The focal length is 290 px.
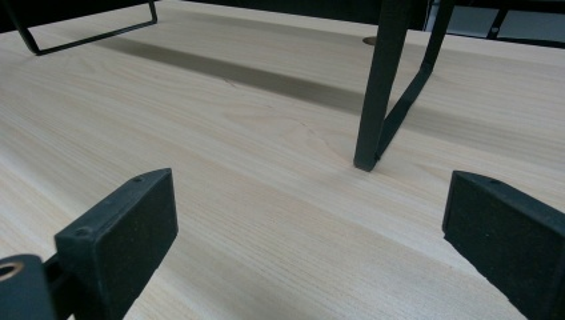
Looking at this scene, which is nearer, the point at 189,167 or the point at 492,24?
the point at 189,167

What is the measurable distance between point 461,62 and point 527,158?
13.7 centimetres

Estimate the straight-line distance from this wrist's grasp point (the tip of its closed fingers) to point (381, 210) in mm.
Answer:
33

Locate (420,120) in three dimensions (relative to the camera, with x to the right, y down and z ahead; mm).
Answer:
(79, -22, 166)

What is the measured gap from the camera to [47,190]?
0.400 ft

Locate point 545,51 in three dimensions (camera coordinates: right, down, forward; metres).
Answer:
(0.240, -0.099, 0.263)

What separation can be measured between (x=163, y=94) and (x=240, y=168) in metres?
0.10

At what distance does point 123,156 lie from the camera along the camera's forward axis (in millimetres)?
141

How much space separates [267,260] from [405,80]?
17.5 cm

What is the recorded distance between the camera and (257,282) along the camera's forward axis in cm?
9.0

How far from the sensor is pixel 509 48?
270 millimetres

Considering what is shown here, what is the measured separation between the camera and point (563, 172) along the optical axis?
129mm

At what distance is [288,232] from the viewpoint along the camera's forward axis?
0.342ft

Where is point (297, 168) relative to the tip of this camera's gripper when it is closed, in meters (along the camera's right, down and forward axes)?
(-0.002, -0.002, 0.020)

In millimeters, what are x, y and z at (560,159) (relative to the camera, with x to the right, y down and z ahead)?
(132, 0, 137)

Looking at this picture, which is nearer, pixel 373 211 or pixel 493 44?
pixel 373 211

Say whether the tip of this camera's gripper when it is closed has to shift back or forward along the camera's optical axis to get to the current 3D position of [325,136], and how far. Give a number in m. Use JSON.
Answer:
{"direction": "forward", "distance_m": 0.041}

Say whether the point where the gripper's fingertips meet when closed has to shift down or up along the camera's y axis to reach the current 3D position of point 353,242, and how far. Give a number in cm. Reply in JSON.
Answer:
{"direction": "down", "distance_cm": 2.2}

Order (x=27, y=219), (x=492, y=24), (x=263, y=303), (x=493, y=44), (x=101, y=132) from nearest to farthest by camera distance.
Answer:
(x=263, y=303) → (x=27, y=219) → (x=101, y=132) → (x=493, y=44) → (x=492, y=24)

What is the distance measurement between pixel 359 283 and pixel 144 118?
14.7 cm

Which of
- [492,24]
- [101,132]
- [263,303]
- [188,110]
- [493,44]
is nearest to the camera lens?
[263,303]

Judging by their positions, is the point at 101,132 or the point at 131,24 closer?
the point at 101,132

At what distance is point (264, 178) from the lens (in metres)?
0.13

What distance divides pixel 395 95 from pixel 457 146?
59 millimetres

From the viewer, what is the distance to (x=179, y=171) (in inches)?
5.18

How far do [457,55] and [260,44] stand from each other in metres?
0.18

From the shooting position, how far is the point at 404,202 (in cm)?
11.6
